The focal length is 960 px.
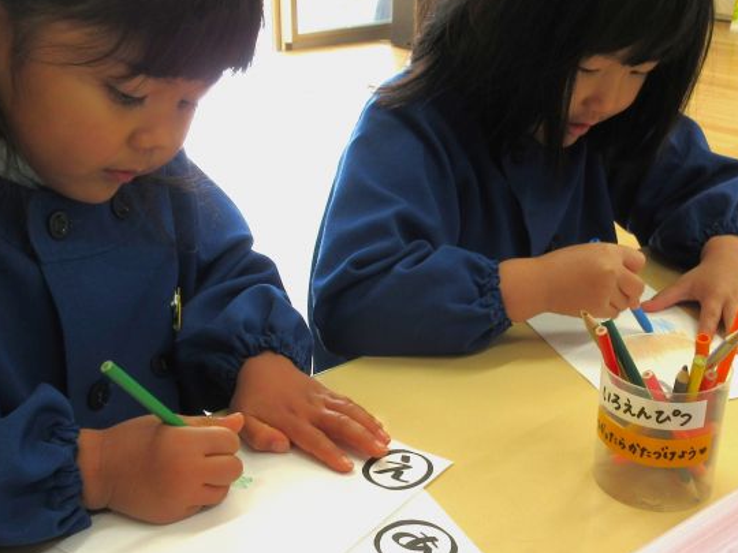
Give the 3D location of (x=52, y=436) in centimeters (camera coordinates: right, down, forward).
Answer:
(-19, 10, 61)

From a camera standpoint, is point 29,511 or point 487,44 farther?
point 487,44

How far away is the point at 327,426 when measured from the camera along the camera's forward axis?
0.67 m

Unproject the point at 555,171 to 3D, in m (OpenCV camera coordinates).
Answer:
(0.20, -0.11, 1.03)

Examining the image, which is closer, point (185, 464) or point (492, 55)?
point (185, 464)

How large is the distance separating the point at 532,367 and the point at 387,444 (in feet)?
0.58

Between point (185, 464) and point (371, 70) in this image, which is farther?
point (371, 70)

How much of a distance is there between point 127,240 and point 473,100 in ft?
1.26

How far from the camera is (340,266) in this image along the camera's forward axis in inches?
33.3

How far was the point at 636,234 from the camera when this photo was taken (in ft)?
3.83

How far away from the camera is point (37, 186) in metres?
0.72

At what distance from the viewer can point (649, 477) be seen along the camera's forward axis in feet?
2.01

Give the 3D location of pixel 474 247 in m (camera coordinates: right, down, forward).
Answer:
(0.11, -0.03, 1.02)

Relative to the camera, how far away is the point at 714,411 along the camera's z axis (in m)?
0.58

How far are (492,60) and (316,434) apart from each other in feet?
1.38

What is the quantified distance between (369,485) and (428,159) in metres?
0.42

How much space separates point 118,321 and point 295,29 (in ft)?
13.1

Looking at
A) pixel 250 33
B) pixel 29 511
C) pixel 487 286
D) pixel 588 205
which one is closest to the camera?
pixel 29 511

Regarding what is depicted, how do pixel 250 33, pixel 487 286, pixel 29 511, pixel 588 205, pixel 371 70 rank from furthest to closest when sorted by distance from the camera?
pixel 371 70, pixel 588 205, pixel 487 286, pixel 250 33, pixel 29 511

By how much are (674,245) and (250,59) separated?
0.57m

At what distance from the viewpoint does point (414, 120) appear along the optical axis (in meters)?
0.96

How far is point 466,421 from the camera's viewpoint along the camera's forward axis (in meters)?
0.70

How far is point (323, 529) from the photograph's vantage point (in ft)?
1.90
